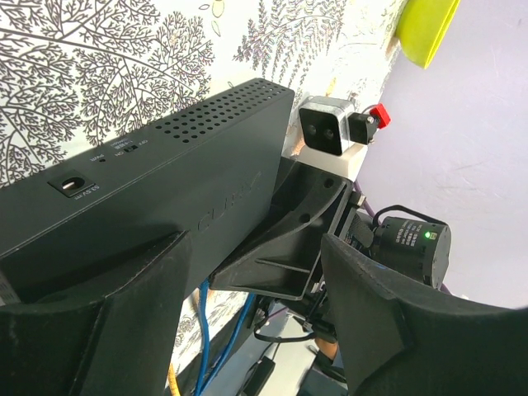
- In which lateral direction, left or right, does the round black motor sit relative to the gripper?
- The round black motor? right.
- What is the depth gap between the gripper fingertips and the round black motor, along the approach direction only in centimeters?
- 6.4 centimeters more.
